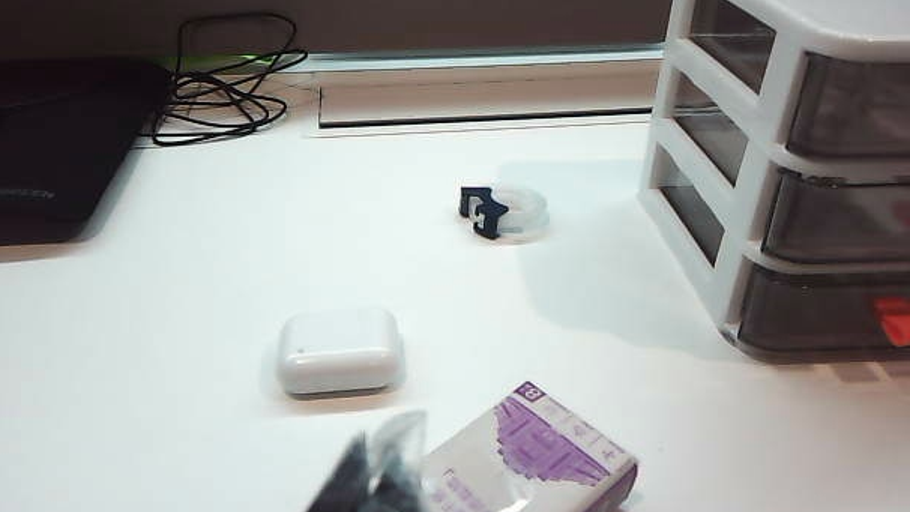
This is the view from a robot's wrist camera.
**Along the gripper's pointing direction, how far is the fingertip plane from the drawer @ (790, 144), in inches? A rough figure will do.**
8 in

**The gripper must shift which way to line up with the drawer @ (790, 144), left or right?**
Right

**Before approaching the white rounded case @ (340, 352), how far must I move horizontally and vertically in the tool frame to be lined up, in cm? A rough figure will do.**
4 cm to the left, 13 cm down

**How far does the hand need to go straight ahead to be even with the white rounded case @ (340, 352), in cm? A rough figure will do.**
16 cm

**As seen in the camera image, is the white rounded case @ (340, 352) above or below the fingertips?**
Above

